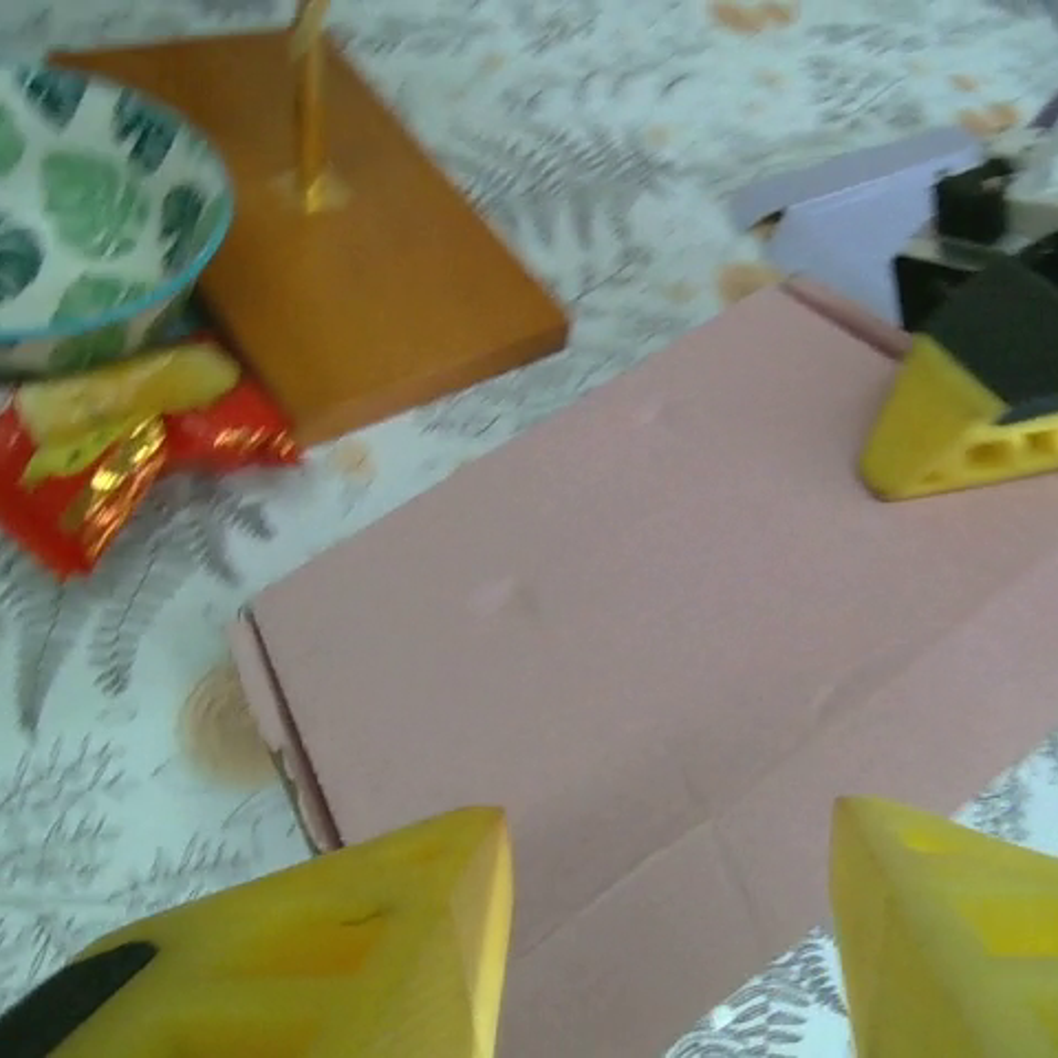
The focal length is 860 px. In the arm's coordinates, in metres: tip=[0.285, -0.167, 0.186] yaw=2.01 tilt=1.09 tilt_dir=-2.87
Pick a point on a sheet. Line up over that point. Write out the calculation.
Sheet: pixel (671, 640)
Going straight down, the gripper lands at: (545, 960)
Gap right in the image ≈ 0.025 m
Gap up in the image ≈ 0.068 m
Image right, in the arm's axes = (cos(yaw), sin(yaw)) = (cos(2.01), sin(2.01)) = (-0.425, 0.905)
Image up, in the arm's axes = (-sin(yaw), cos(yaw)) = (-0.905, -0.425)
Move = gap right * image right + gap up * image up = 0.025 * (-0.425, 0.905) + 0.068 * (-0.905, -0.425) = (-0.072, -0.006) m
Goal = tip + move = (0.285, -0.167) + (-0.072, -0.006) = (0.213, -0.173) m
Distance to move = sqrt((-0.072)^2 + (-0.006)^2) = 0.072 m
Lined up before moving (within 0.02 m)? 0.072 >= 0.02, so no
